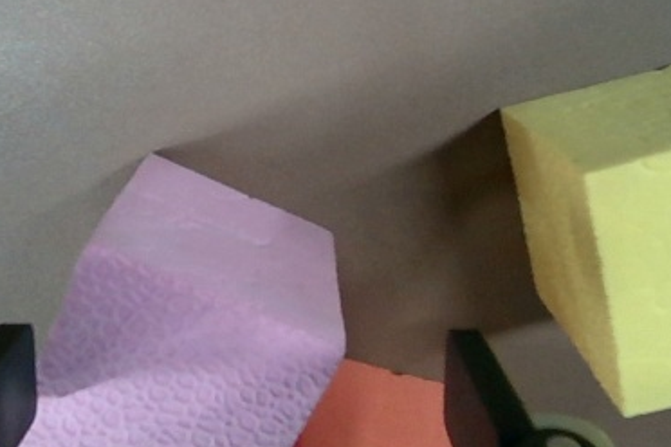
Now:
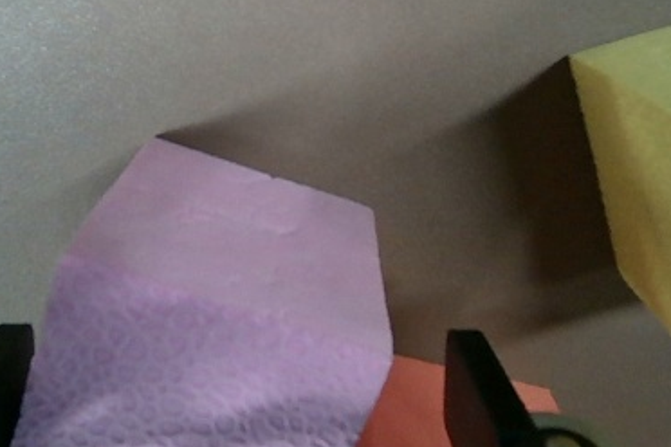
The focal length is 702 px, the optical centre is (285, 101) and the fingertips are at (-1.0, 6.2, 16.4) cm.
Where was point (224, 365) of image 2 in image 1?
[209, 345]
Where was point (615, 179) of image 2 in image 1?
[533, 212]
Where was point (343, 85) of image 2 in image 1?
[312, 124]
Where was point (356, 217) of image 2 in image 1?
[318, 237]
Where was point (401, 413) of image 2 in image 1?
[345, 396]
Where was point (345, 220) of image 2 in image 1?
[309, 239]
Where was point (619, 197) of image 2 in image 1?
[536, 227]
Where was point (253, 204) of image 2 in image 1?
[236, 218]
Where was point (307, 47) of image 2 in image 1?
[284, 90]
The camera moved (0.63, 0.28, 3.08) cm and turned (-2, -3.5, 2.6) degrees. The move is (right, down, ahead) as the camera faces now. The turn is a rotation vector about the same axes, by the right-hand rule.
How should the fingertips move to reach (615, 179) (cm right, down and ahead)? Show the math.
In image 1: (533, 212)
Lens distortion: small
Corrected for the turn = (533, 212) rotated by (2, 3.5, -2.6) degrees = (585, 177)
Parallax in x = 585 - 615 = -30 px
Pixels from centre = 585 - 285 = 300 px
Depth = (focal length * move right - pixels from centre * move ahead) / parallax = (702 * 0.63 - 300 * 3.08) / (-30) = (442.26 - 924) / (-30) = -481.74 / (-30) = 16.1 cm
Right of the camera = (x - centre x) * depth / focal length = (615 - 285) * 16.1 / 702 = 7.6 cm
Down from the camera = (y - centre y) * depth / focal length = (179 - 101) * 16.1 / 702 = 1.8 cm
Offset = (right, down, depth) - fingertips = (7.6, 1.8, 16.1) - (-1.0, 6.2, 16.4) = (8.6, -4.4, -0.3) cm
If I closed now, would that point be between the fingertips? no
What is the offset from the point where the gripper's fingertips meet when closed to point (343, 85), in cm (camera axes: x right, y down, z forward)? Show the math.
In image 1: (312, 124)
Lens distortion: small
Corrected for the turn = (312, 124) rotated by (2, 3.5, -2.6) degrees = (356, 97)
Parallax in x = 356 - 343 = 13 px
Pixels from centre = 356 - 285 = 71 px
Depth = (focal length * move right - pixels from centre * move ahead) / parallax = (702 * 0.63 - 71 * 3.08) / 13 = (442.26 - 218.68) / 13 = 223.58 / 13 = 17.2 cm
Right of the camera = (x - centre x) * depth / focal length = (343 - 285) * 17.2 / 702 = 1.4 cm
Down from the camera = (y - centre y) * depth / focal length = (85 - 101) * 17.2 / 702 = -0.4 cm
Offset = (right, down, depth) - fingertips = (1.4, -0.4, 17.2) - (-1.0, 6.2, 16.4) = (2.4, -6.6, 0.8) cm
If I closed now, would that point be between the fingertips? no
